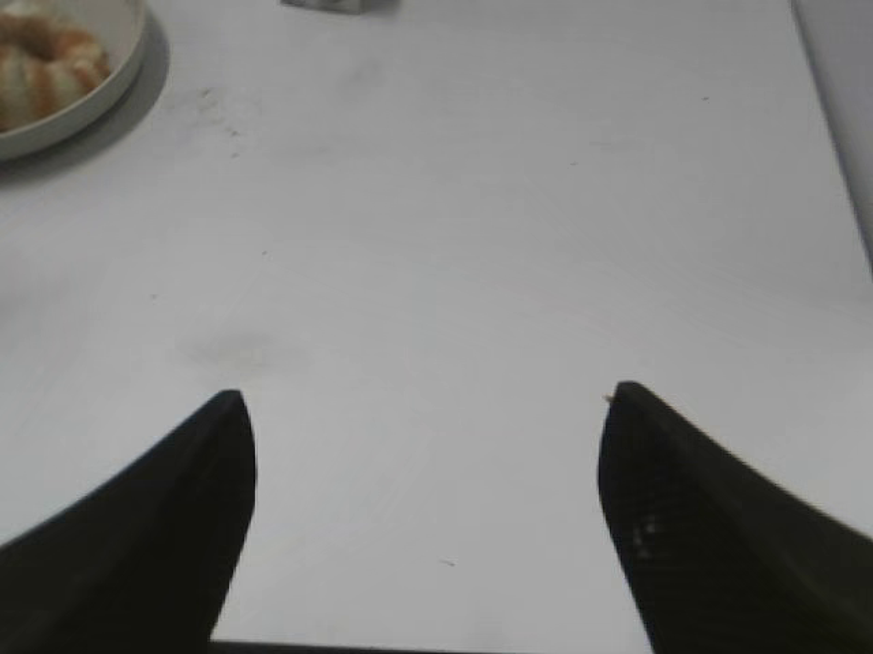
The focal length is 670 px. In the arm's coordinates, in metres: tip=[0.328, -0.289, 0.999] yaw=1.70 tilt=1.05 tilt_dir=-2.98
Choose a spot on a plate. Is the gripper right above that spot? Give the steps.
Plate: pixel (116, 21)
Going straight down, the gripper lands at: (449, 624)
Gap right in the picture ≈ -0.203 m
Gap up in the picture ≈ 0.352 m
Picture right, in the arm's axes = (cos(yaw), sin(yaw)) = (cos(1.70), sin(1.70)) = (-0.129, 0.992)
Picture up, in the arm's axes = (-sin(yaw), cos(yaw)) = (-0.992, -0.129)
Move = gap right × picture right + gap up × picture up = -0.203 × (-0.129, 0.992) + 0.352 × (-0.992, -0.129) = (-0.323, -0.247) m
New position = tip + move = (0.328, -0.289) + (-0.323, -0.247) = (0.005, -0.536) m
Length of the move = √((-0.323)² + (-0.247)²) = 0.407 m
Lined up (within 0.02 m)? 0.407 ≥ 0.02, so no
